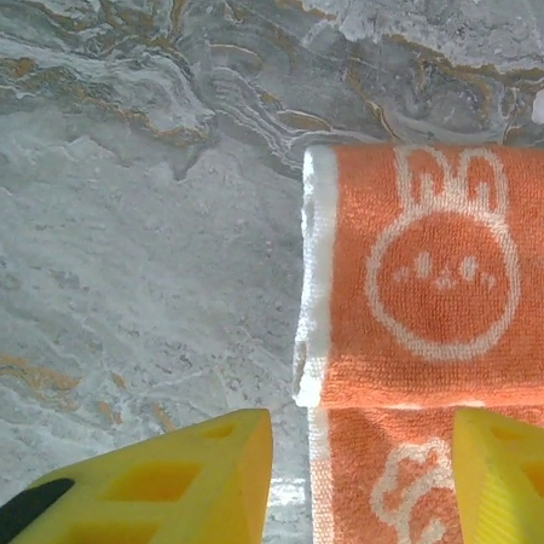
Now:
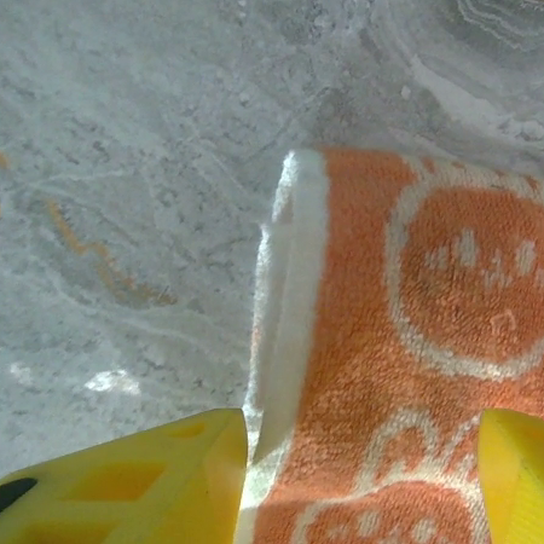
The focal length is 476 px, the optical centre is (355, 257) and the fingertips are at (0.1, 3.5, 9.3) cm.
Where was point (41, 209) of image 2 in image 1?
[148, 410]
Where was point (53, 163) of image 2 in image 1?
[154, 376]
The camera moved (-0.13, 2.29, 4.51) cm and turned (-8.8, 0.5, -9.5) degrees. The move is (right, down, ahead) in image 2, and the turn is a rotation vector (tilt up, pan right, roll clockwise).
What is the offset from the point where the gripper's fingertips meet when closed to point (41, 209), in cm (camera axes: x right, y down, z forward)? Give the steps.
Match in image 1: (148, 410)
Lens distortion: small
Corrected for the turn = (148, 410) rotated by (8.8, -0.5, 9.5) degrees = (134, 298)
Shift in x = 134 - 41 = 93 px
Pixels from centre = 134 - 355 = -221 px
Depth = (focal length * move right - pixels from centre * move ahead) / shift = (476 * (-0.13) - (-221) * 4.51) / 93 = (-61.88 - (-996.71)) / 93 = 934.83 / 93 = 10.1 cm
Right of the camera = (x - centre x) * depth / focal length = (41 - 355) * 10.1 / 476 = -6.7 cm
Down from the camera = (y - centre y) * depth / focal length = (209 - 257) * 10.1 / 476 = -1.0 cm
Offset = (right, down, depth) - fingertips = (-6.7, -1.0, 10.1) - (0.1, 3.5, 9.3) = (-6.8, -4.5, 0.8) cm
Between the fingers? no
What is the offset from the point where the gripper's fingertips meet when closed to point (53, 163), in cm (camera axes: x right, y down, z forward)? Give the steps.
Match in image 1: (154, 376)
Lens distortion: small
Corrected for the turn = (154, 376) rotated by (8.8, -0.5, 9.5) degrees = (143, 267)
Shift in y = 267 - 163 = 104 px
Pixels from centre = 267 - 257 = 10 px
Depth = (focal length * move down - pixels from centre * move ahead) / shift = (476 * 2.29 - 10 * 4.51) / 104 = (1090.04 - 45.1) / 104 = 1044.94 / 104 = 10.0 cm
Right of the camera = (x - centre x) * depth / focal length = (53 - 355) * 10.0 / 476 = -6.3 cm
Down from the camera = (y - centre y) * depth / focal length = (163 - 257) * 10.0 / 476 = -2.0 cm
Offset = (right, down, depth) - fingertips = (-6.3, -2.0, 10.0) - (0.1, 3.5, 9.3) = (-6.4, -5.5, 0.7) cm
Between the fingers? no
